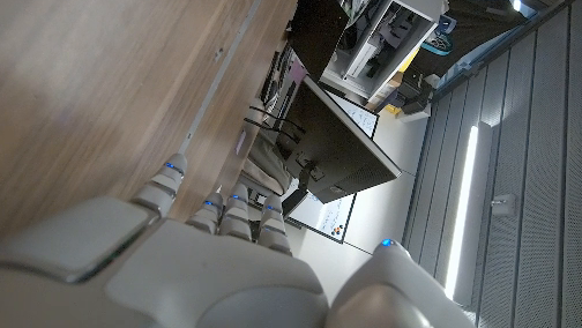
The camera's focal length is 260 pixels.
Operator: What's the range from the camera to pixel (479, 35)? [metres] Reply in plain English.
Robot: 2.14 meters.
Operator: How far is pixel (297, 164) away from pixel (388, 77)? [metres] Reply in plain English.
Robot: Approximately 1.65 meters.
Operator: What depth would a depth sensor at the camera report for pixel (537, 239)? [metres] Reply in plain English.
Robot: Maybe 1.36 meters.
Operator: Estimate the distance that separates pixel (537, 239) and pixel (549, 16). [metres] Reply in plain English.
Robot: Roughly 1.53 meters.
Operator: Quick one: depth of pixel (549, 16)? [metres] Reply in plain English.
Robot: Looks like 1.90 meters.
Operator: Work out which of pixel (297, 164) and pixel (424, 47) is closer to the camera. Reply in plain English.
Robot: Pretty sure it's pixel (297, 164).
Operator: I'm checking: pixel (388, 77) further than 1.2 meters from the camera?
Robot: yes
